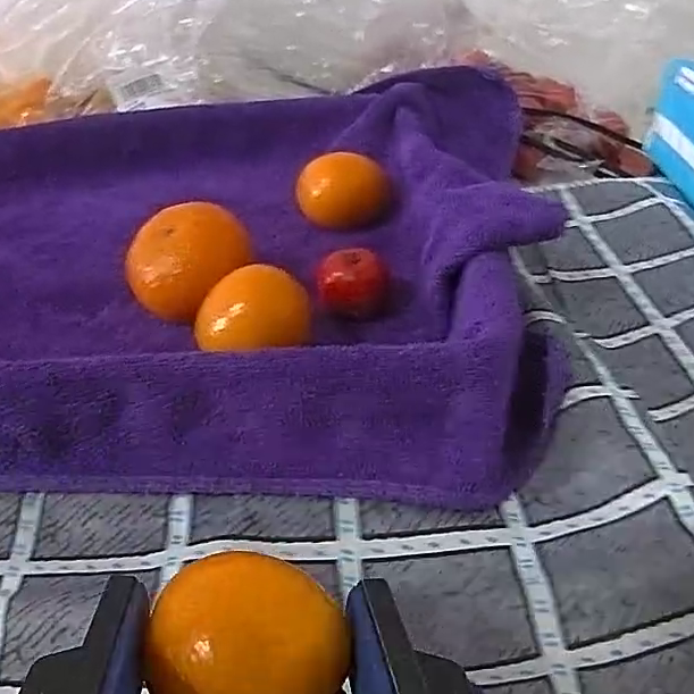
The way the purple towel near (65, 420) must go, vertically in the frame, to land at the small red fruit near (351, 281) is up.
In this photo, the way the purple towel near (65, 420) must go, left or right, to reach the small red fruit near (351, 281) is right.
